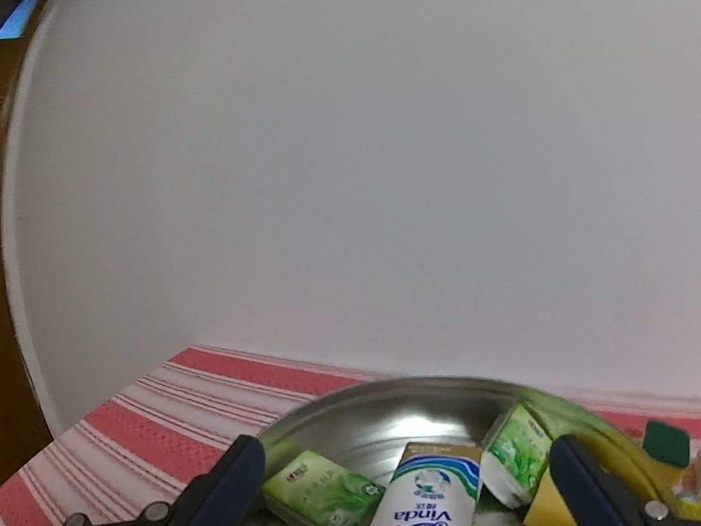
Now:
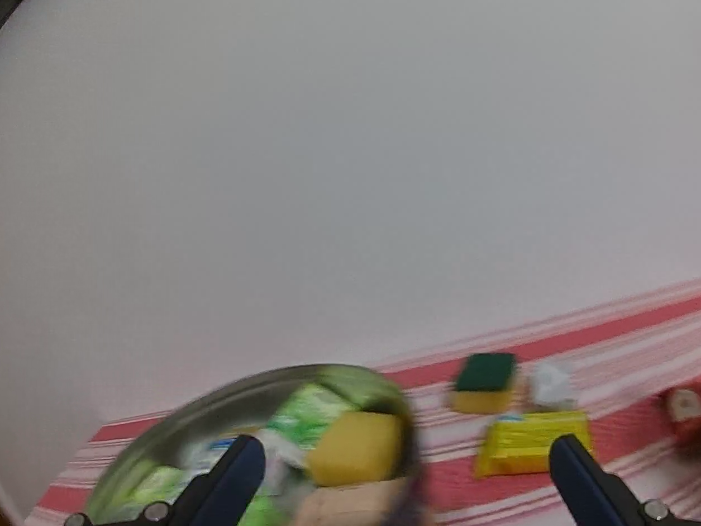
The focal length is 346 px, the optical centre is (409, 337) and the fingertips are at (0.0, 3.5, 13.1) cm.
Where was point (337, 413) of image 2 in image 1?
[544, 448]
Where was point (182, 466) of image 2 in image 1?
[333, 451]
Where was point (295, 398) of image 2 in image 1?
[512, 422]
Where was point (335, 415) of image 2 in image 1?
[544, 451]
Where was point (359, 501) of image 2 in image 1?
out of view
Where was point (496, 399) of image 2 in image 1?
[676, 474]
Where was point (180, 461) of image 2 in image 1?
[332, 445]
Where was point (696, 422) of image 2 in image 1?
out of view
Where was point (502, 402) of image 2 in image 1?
[676, 477]
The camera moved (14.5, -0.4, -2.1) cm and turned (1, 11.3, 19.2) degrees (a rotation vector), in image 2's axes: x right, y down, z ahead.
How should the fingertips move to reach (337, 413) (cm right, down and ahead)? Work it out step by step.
Same point in image 1: (544, 448)
Lens distortion: too large to triangulate
Depth ≈ 26.0 cm
Right of the camera ≈ -5.6 cm
Down from the camera ≈ 5.9 cm
From the fingertips = (right, down, depth) − fingertips = (-5.6, 5.9, 26.0) − (0.0, 3.5, 13.1) = (-5.6, 2.4, 12.9) cm
Is that point where the fingertips would close? no
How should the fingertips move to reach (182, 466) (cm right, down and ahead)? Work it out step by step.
Same point in image 1: (333, 451)
Lens distortion: too large to triangulate
Depth ≈ 24.9 cm
Right of the camera ≈ -20.7 cm
Down from the camera ≈ 11.7 cm
From the fingertips = (right, down, depth) − fingertips = (-20.7, 11.7, 24.9) − (0.0, 3.5, 13.1) = (-20.7, 8.2, 11.8) cm
Is that point where the fingertips would close? no
